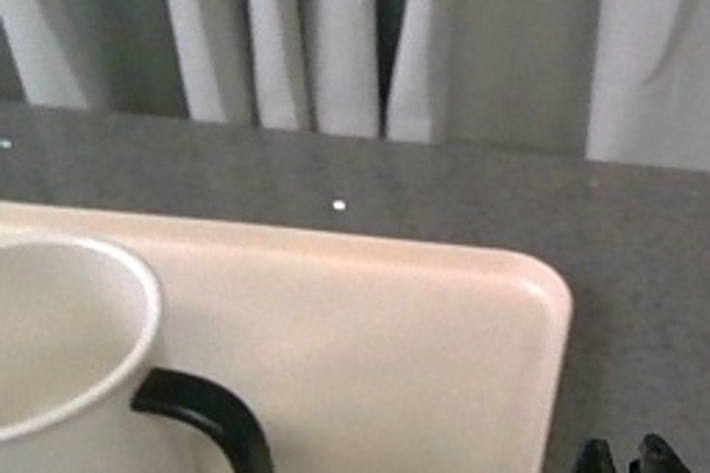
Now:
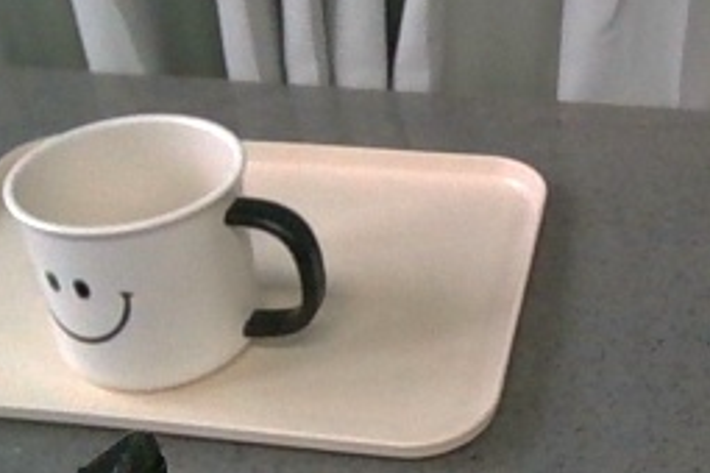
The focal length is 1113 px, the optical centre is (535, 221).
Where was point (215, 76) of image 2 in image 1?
[173, 114]
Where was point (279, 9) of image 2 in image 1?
[249, 38]
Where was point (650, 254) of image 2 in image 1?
[704, 399]
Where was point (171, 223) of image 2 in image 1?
[50, 427]
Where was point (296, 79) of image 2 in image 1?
[269, 121]
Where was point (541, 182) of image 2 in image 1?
[565, 288]
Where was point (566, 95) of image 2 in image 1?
[597, 154]
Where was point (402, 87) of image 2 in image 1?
[397, 136]
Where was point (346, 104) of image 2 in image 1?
[328, 157]
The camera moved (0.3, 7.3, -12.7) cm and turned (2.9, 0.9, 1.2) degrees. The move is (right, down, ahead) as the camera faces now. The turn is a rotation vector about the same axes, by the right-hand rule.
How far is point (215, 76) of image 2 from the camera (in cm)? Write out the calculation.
Same point in image 1: (173, 114)
Lens distortion: small
Without the rotation = (173, 114) rotated by (-2.9, -0.9, -1.2) degrees = (153, 178)
Parallax in y = 178 - 76 = 102 px
Pixels from centre = 178 - 221 = -43 px
Depth = (focal length · move down - pixels from centre · move ahead) / parallax = (1113 · 7.3 - (-43) · (-12.7)) / 102 = (8124.9 - 546.1) / 102 = 7578.8 / 102 = 74.3 cm
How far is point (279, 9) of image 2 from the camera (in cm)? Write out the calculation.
Same point in image 1: (249, 38)
Lens distortion: small
Without the rotation = (249, 38) rotated by (-2.9, -0.9, -1.2) degrees = (229, 101)
Parallax in y = 101 - 9 = 92 px
Pixels from centre = 101 - 221 = -120 px
Depth = (focal length · move down - pixels from centre · move ahead) / parallax = (1113 · 7.3 - (-120) · (-12.7)) / 92 = (8124.9 - 1524) / 92 = 6600.9 / 92 = 71.7 cm
